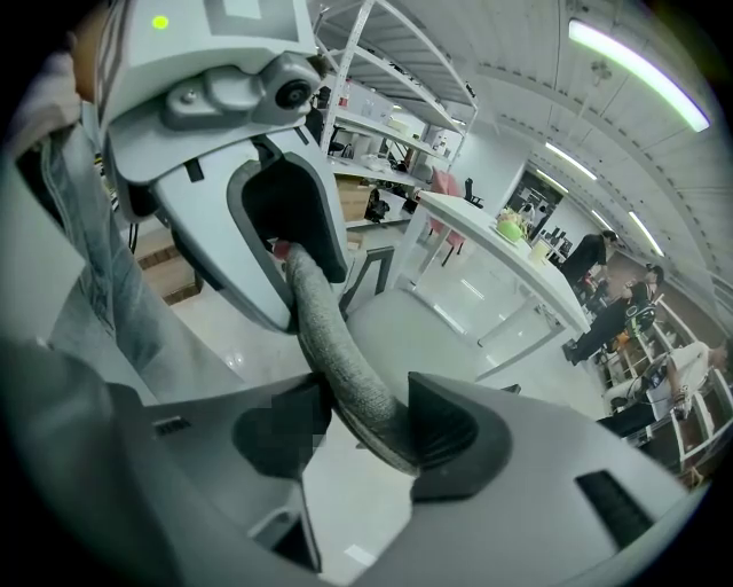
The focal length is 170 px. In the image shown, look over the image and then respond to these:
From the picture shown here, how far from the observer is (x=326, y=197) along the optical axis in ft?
0.351

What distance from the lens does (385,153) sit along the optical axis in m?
3.749

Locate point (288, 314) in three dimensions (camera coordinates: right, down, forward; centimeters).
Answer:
(-4.4, 1.4, 8.8)

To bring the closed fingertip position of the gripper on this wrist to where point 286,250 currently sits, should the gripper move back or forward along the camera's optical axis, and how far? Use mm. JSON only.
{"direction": "forward", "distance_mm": 23}

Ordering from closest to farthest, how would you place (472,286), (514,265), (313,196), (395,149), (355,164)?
1. (313,196)
2. (514,265)
3. (355,164)
4. (472,286)
5. (395,149)

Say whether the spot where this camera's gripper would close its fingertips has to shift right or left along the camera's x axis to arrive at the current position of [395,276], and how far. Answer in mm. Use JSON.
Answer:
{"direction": "right", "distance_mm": 150}

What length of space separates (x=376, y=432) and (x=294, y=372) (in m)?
0.820

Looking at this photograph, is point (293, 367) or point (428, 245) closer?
point (293, 367)

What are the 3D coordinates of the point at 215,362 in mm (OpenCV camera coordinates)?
(-764, 369, 646)

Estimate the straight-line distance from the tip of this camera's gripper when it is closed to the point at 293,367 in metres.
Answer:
0.811

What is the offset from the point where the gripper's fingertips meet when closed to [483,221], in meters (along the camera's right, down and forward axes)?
(0.482, -0.331, 0.507)

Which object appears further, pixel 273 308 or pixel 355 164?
pixel 355 164

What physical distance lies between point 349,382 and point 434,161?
10.859 feet

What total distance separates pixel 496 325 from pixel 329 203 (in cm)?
186.2

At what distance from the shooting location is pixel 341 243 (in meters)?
0.126

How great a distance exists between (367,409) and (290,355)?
85.6 centimetres

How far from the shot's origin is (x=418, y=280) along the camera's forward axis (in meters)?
1.410

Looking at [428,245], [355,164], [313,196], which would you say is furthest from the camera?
[428,245]

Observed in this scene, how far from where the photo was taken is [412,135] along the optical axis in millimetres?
3812

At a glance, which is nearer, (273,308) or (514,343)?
(273,308)

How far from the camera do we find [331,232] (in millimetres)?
117

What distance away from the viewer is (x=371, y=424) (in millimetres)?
77

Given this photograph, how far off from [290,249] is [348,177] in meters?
1.477

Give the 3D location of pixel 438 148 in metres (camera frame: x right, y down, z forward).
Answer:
(0.875, -1.794, 1.756)

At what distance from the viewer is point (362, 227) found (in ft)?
6.291

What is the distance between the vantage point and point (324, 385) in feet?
0.284

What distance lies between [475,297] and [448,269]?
427 mm
